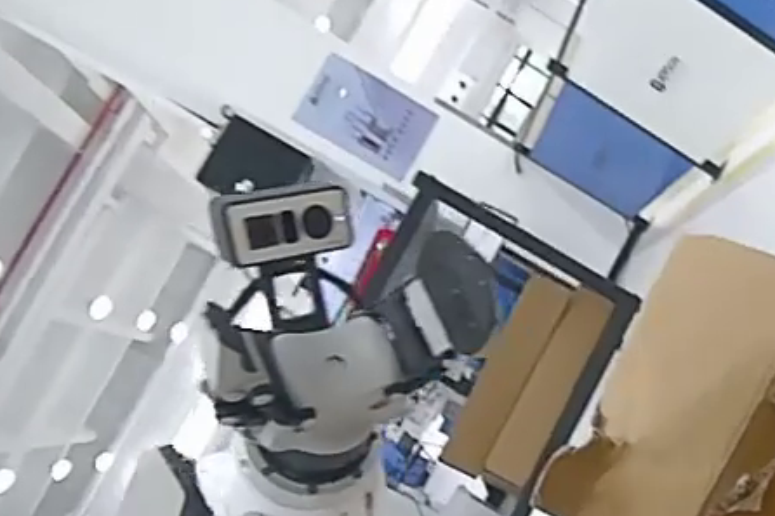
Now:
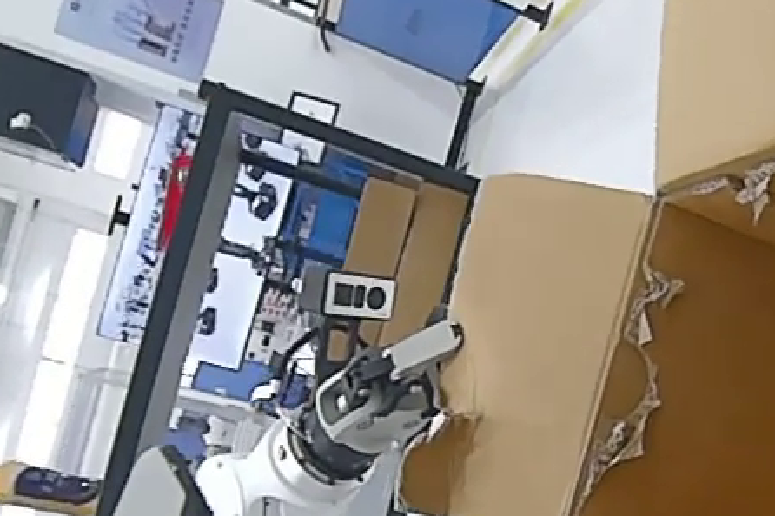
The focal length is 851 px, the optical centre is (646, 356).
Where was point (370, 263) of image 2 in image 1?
[517, 347]
